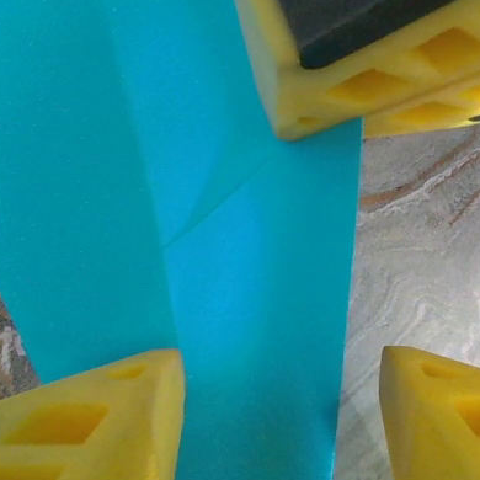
**Question:** Estimate the left/right move needed to align the gripper with the blue paper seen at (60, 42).
**Answer:** 2.1 inches to the left

**Question:** would 5 inches of forward travel leave the gripper short of the blue paper
**Answer:** Nope

**Question:** How much do I need to move up or down, in my own frame, to center the gripper on the blue paper?
**Answer:** 2.1 inches up

